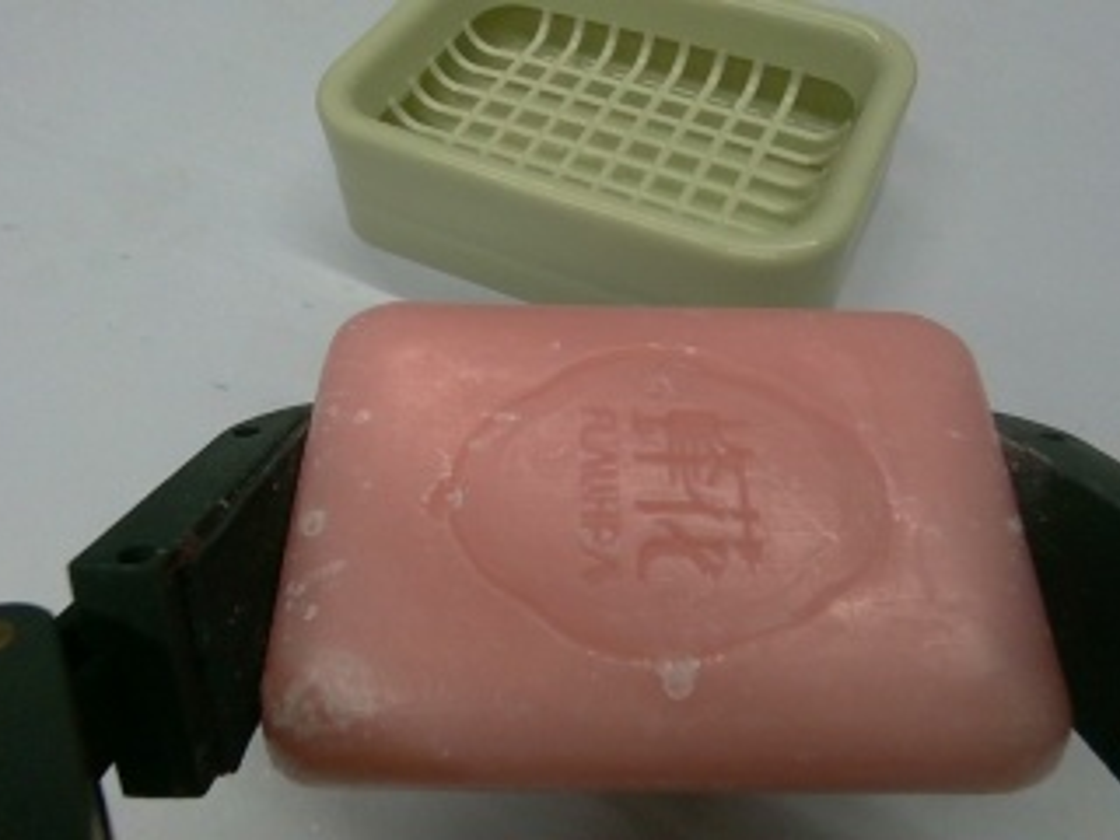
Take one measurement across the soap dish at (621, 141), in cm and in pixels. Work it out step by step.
Actual size: about 11.7 cm
Edges: (329, 144), (886, 156)
Apparent size = sqrt((886 - 329)^2 + (156 - 144)^2) = 557 px
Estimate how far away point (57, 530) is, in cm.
14.9
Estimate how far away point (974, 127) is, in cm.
20.1
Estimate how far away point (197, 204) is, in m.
0.197
